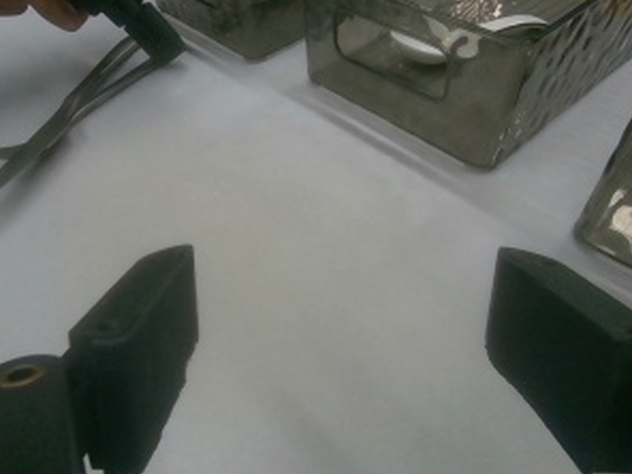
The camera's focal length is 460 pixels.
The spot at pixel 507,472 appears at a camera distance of sixteen centimetres.
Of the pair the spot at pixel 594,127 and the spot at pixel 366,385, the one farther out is the spot at pixel 594,127.
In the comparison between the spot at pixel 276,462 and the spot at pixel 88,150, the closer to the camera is the spot at pixel 276,462.
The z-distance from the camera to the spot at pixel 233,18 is thirty-four centimetres.
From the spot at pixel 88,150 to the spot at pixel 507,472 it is twenty-nine centimetres.
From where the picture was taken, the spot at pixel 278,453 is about seventeen centimetres away.
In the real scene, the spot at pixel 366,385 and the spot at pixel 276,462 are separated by five centimetres, point to point.
